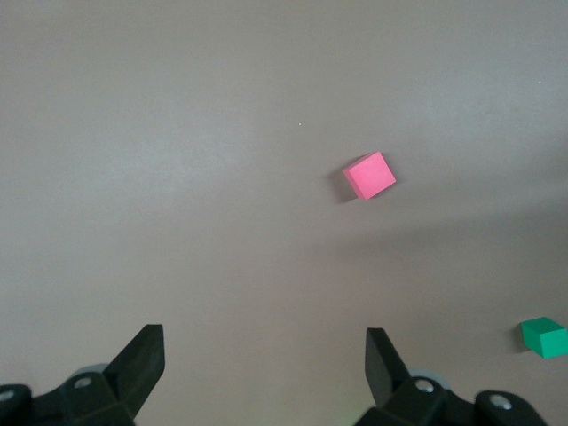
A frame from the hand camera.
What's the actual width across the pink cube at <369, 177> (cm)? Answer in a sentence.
From the image, the width of the pink cube at <369, 177> is estimated at 6.8 cm.
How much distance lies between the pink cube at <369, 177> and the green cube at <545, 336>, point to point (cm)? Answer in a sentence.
The Euclidean distance from the pink cube at <369, 177> to the green cube at <545, 336> measures 43.9 cm.
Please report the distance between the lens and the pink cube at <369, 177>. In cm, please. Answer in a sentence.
In camera coordinates, the pink cube at <369, 177> has a depth of 57.1 cm.
